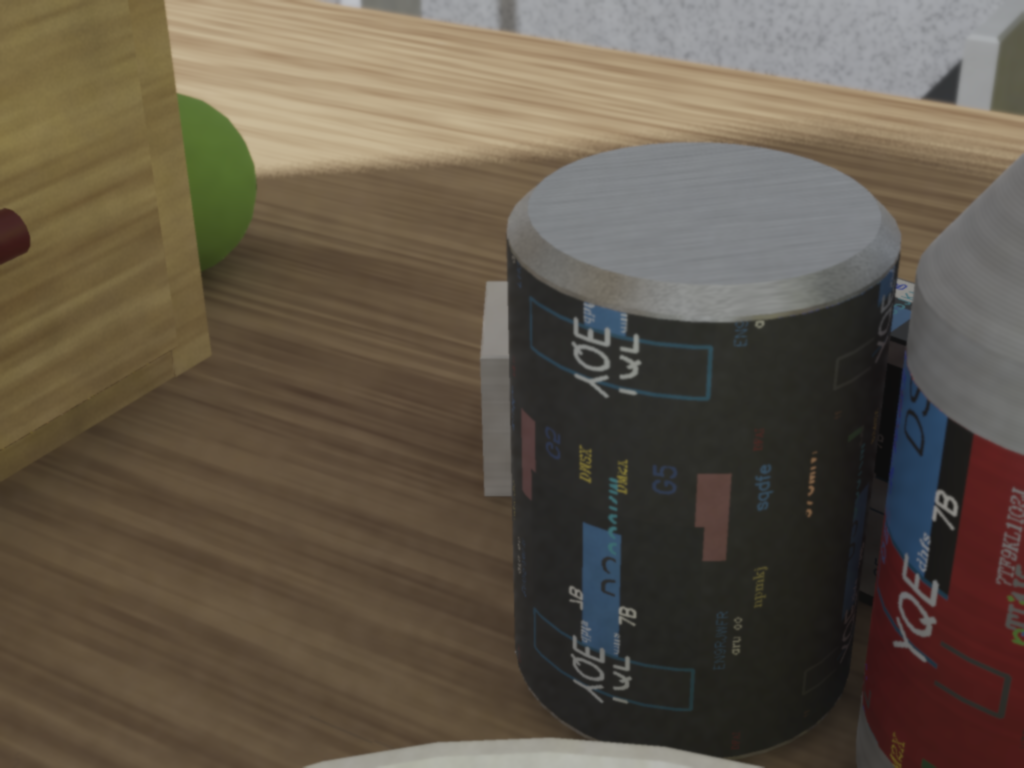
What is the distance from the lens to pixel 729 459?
0.273 m

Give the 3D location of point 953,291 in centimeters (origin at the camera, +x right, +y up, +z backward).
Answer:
(7.2, 1.5, -25.0)

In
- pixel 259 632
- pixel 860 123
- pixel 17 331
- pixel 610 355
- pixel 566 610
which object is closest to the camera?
pixel 610 355

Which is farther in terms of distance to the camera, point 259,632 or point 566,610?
point 259,632

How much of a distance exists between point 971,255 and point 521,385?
8.8 centimetres

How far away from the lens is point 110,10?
0.384 meters

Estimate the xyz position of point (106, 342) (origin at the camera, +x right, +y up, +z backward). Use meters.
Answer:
(-0.109, 0.011, -0.414)

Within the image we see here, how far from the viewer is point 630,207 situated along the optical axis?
0.289 meters

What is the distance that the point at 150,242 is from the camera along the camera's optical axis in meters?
0.418

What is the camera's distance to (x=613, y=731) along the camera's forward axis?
312 millimetres

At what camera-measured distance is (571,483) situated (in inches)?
11.35

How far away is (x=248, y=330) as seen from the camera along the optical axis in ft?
1.584

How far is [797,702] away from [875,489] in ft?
0.189

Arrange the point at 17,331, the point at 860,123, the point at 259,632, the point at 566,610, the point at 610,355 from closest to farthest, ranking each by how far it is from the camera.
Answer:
the point at 610,355 < the point at 566,610 < the point at 259,632 < the point at 17,331 < the point at 860,123

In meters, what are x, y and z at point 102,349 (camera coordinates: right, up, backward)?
(-0.110, 0.009, -0.413)

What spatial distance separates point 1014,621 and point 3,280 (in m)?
0.251

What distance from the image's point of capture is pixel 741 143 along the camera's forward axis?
613mm

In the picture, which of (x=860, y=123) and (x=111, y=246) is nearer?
(x=111, y=246)

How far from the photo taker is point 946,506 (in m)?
0.260

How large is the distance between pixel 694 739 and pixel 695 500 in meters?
0.058

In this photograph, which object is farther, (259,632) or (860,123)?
(860,123)

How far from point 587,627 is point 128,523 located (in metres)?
0.146

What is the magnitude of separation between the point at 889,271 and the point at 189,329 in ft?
0.806
